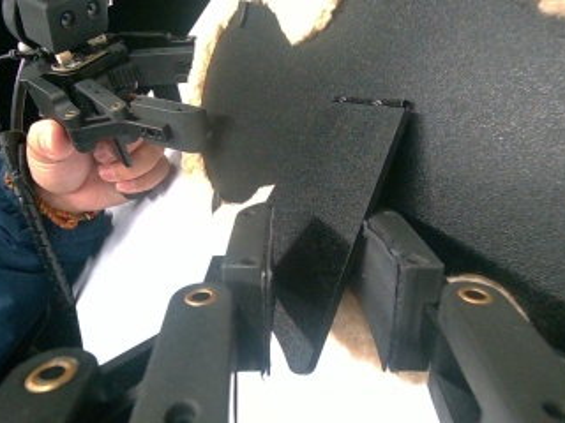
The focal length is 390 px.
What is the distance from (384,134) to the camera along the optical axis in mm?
108

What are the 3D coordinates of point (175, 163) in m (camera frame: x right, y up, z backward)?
(-0.087, 0.040, -0.313)

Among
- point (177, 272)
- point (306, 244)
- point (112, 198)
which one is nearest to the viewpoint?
point (306, 244)

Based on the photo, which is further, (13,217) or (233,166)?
(13,217)

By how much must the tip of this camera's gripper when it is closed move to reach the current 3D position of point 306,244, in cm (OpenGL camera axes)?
(-0.2, -0.3, -0.5)

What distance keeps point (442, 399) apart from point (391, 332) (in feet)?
0.05

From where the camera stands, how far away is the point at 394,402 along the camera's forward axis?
0.10 meters

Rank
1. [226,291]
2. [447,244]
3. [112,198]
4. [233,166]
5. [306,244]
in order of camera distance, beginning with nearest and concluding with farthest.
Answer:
[226,291] < [447,244] < [306,244] < [233,166] < [112,198]

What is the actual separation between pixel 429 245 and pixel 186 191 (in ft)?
0.69

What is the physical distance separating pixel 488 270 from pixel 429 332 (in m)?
0.03

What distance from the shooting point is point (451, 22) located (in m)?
0.11

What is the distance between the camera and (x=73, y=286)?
34.7cm

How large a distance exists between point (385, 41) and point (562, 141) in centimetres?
6.4

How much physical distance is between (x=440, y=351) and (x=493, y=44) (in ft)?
0.26

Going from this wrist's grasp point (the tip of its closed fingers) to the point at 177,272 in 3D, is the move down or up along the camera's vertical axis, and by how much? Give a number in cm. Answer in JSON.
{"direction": "down", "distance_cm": 3.1}

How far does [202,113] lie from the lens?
18.5cm

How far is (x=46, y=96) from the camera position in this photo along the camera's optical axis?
0.687ft

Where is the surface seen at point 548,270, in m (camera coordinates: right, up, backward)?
(0.054, -0.012, -0.077)

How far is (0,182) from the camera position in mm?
289

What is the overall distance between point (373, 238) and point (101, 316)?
0.26 metres

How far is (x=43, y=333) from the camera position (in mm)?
353

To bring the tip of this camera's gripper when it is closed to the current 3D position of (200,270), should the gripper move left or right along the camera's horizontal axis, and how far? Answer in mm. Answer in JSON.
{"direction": "left", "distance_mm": 56}

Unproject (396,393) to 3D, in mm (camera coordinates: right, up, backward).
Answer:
(30, -48, -100)

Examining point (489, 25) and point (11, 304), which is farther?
point (11, 304)

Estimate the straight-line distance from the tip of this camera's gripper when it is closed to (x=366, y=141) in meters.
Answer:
0.03

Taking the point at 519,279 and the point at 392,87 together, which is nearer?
the point at 519,279

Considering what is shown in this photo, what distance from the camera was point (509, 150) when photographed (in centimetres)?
10.4
